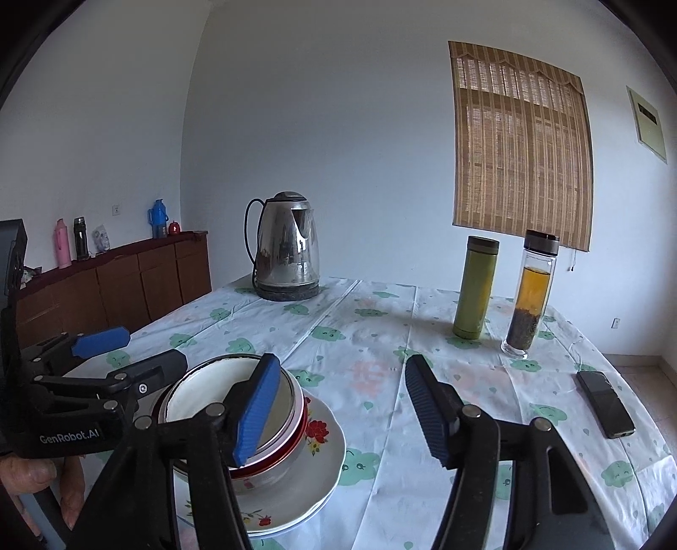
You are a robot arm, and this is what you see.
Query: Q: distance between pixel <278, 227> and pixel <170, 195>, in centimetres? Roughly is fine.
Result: 237 centimetres
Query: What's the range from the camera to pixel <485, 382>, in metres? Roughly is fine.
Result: 0.31 metres
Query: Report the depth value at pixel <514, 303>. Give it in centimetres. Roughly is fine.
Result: 39 centimetres
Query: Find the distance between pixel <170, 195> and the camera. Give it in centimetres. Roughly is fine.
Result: 211 centimetres
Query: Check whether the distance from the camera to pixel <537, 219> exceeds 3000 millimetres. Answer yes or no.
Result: No
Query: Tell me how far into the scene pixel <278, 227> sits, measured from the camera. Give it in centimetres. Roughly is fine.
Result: 57 centimetres
